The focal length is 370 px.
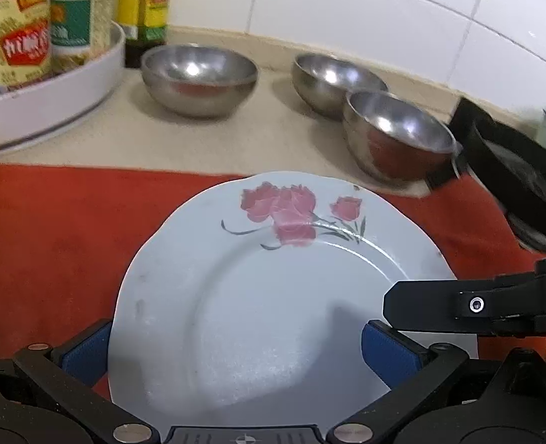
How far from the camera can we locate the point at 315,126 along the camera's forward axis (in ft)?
1.277

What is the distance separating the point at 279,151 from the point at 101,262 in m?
0.191

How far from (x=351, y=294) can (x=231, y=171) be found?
17.1 centimetres

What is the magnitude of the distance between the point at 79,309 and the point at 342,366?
13.6 centimetres

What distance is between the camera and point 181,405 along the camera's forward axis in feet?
0.375

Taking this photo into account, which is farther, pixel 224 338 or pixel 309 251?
pixel 309 251

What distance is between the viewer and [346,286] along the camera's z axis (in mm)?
160

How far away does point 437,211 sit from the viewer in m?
0.303

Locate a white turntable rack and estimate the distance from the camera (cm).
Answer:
[11, 113], 23.2 cm

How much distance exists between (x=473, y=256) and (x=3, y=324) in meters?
0.312

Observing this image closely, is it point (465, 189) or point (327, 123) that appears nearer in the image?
point (465, 189)

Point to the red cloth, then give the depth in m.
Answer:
[56,228], 0.214 m

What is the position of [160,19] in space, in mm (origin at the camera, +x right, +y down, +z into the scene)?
(-130, -244, 387)

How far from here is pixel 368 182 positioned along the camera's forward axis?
33.1 centimetres

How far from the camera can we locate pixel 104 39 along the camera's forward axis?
28.8cm

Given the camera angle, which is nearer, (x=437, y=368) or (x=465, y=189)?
(x=437, y=368)

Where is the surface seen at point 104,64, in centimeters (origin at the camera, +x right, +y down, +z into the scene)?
(-15.2, -14.7, 29.6)

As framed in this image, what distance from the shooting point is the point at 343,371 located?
0.466 ft

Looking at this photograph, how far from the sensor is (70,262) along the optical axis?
0.648 feet
